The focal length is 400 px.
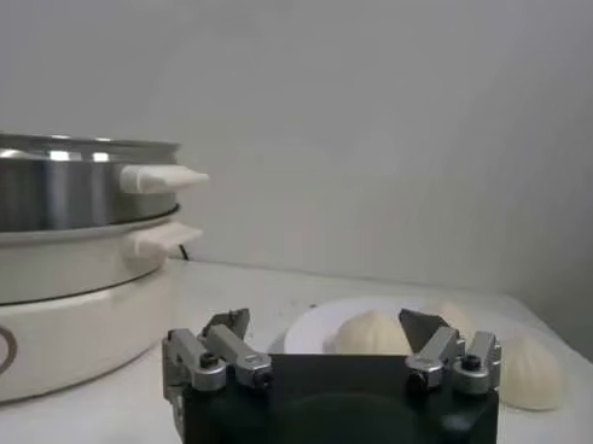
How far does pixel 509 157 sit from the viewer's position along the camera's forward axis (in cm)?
63.7

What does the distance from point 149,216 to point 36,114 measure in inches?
20.35

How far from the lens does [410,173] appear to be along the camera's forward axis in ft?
2.21

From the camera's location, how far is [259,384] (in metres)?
0.14

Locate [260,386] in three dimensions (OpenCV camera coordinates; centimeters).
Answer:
(-1.3, 6.0, 14.4)

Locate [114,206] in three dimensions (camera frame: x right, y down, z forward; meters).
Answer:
(-0.144, -0.012, 0.320)

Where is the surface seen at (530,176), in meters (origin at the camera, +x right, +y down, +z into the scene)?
(0.382, -0.074, 0.638)

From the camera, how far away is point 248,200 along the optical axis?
70.9cm

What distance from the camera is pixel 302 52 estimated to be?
64.1 cm

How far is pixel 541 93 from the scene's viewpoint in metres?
0.61

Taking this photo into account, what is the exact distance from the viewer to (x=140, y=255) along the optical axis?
0.35 meters

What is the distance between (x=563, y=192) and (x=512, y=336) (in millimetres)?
299

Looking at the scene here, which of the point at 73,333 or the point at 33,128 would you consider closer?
the point at 73,333

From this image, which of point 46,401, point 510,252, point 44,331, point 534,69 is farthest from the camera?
point 510,252

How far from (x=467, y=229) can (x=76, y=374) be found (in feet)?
1.95

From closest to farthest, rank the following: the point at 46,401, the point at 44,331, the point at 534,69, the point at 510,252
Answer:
the point at 44,331, the point at 46,401, the point at 534,69, the point at 510,252

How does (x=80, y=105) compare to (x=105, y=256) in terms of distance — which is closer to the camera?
(x=105, y=256)

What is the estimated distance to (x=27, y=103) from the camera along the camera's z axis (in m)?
0.71

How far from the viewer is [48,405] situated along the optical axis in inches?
13.27

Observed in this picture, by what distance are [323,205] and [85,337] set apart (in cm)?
45.7

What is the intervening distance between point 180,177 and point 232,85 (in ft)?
1.20

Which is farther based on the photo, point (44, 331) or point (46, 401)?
point (46, 401)

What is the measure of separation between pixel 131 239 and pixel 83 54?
0.50 metres
